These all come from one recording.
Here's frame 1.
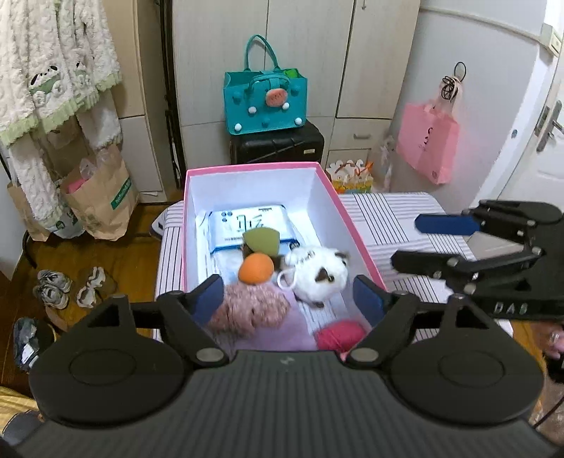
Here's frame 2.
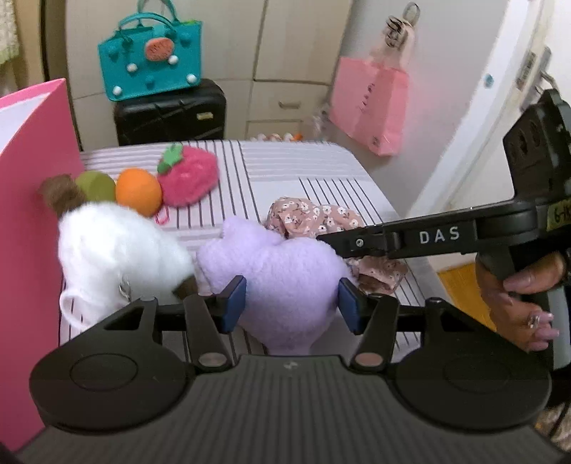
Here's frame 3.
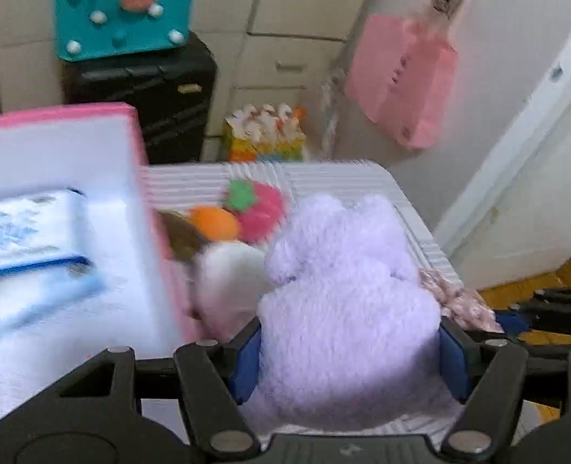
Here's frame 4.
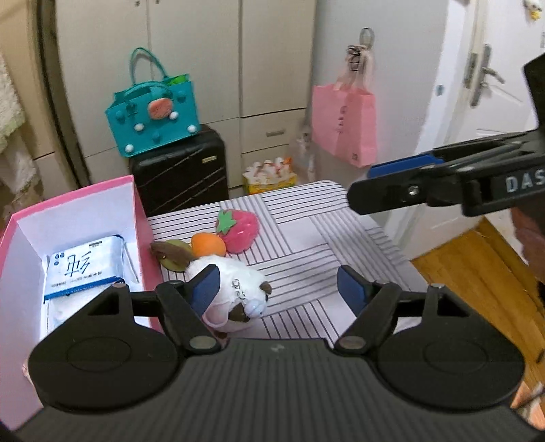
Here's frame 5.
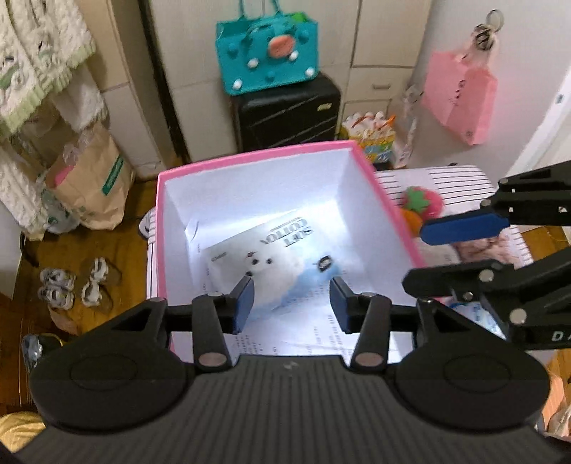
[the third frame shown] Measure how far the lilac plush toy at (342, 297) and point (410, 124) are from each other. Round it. 83 centimetres
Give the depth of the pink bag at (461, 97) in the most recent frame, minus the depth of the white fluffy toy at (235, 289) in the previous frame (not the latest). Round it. 48 centimetres
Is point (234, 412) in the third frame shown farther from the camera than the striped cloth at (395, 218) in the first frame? No
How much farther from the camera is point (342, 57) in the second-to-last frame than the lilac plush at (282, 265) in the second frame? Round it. 71 centimetres
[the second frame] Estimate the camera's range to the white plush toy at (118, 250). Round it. 10 centimetres
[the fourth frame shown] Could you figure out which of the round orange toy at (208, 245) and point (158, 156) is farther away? Point (158, 156)
